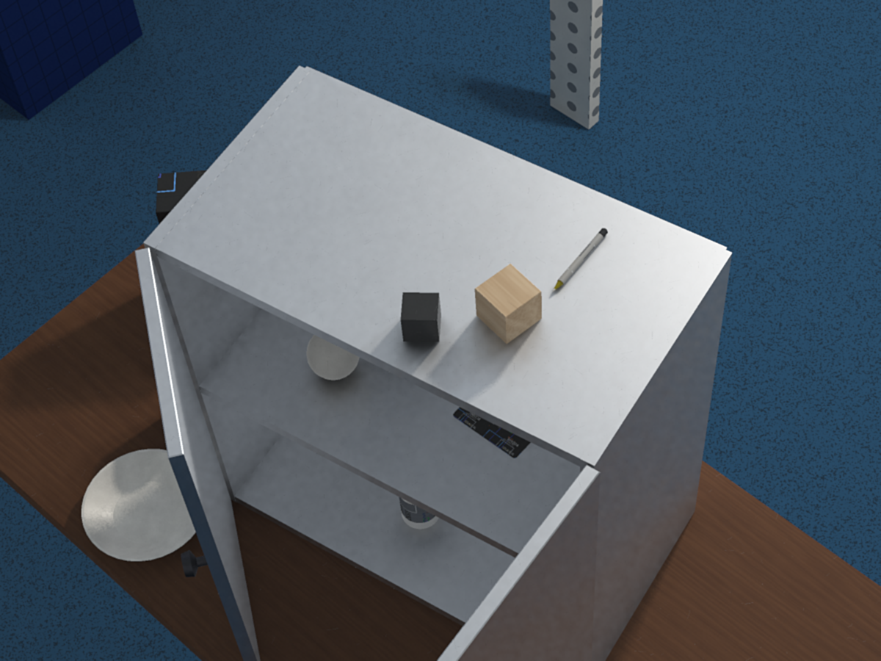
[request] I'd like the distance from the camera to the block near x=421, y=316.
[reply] 151cm
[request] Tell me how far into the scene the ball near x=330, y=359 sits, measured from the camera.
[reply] 177cm
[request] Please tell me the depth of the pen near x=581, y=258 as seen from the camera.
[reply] 157cm
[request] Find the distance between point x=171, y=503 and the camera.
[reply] 203cm
